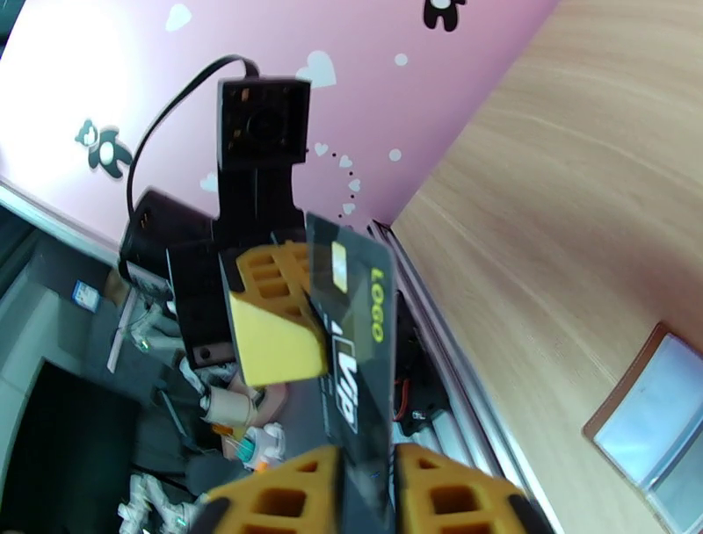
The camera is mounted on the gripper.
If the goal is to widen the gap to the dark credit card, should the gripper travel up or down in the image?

down

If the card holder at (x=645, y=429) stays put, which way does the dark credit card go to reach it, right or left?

right

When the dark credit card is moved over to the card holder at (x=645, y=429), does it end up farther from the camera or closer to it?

farther

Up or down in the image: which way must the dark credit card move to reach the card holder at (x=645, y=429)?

down

